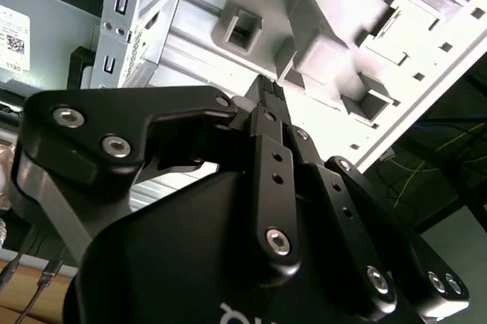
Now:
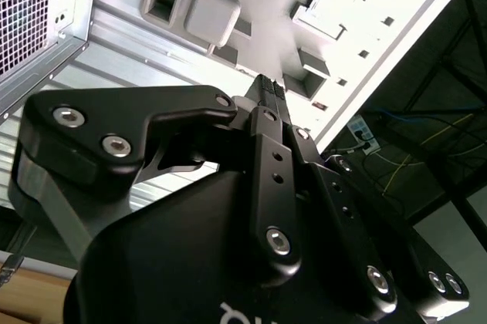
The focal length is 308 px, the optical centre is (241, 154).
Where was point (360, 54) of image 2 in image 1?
[415, 76]
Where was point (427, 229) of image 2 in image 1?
[439, 234]
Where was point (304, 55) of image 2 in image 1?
[366, 79]
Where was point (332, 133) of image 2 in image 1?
[379, 150]
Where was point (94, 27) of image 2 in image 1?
[165, 51]
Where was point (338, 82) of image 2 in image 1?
[392, 103]
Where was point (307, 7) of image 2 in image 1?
[374, 36]
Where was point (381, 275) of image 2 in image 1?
on the gripper
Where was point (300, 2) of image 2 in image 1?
[367, 31]
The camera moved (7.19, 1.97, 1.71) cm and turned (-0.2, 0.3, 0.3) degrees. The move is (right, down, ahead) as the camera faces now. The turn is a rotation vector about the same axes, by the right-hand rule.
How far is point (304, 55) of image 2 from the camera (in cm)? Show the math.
Match in image 1: (366, 79)
Lens distortion: small
Corrected for the turn = (366, 79) rotated by (0.2, -0.3, -0.3) degrees = (364, 77)
Parallax in x = 364 − 304 = 60 px
Pixels from centre = 364 − 241 = 123 px
Depth = (focal length × move right − pixels from centre × move ahead) / parallax = (308 × 7.19 − 123 × 1.71) / 60 = (2214.52 − 210.33) / 60 = 2004.19 / 60 = 33.4 cm
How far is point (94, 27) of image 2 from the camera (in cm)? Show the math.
Match in image 1: (165, 51)
Lens distortion: small
Corrected for the turn = (165, 51) rotated by (0.2, -0.3, -0.3) degrees = (163, 50)
Parallax in x = 163 − 94 = 69 px
Pixels from centre = 163 − 241 = -78 px
Depth = (focal length × move right − pixels from centre × move ahead) / parallax = (308 × 7.19 − (-78) × 1.71) / 69 = (2214.52 − (-133.38)) / 69 = 2347.9 / 69 = 34.0 cm
